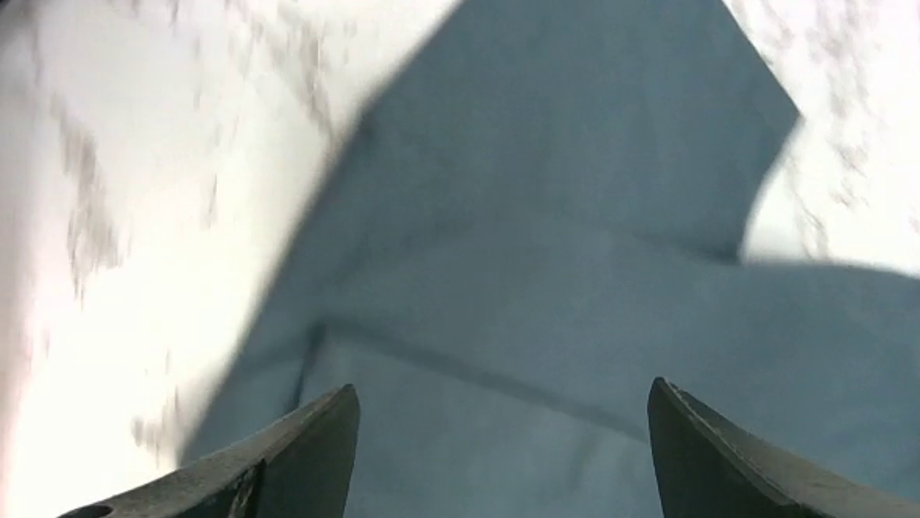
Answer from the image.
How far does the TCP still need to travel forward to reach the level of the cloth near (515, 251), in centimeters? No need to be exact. About 15cm
